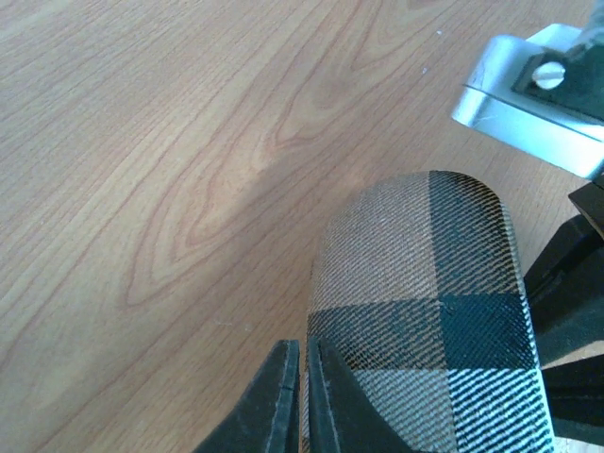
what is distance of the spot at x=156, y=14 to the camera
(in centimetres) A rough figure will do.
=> 20cm
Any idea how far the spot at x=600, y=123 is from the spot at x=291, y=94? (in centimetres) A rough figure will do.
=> 14cm
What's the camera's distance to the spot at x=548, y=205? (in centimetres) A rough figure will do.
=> 19cm
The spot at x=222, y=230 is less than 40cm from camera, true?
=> Yes
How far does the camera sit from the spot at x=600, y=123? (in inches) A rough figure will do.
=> 3in
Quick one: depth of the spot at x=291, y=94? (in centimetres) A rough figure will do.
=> 19cm
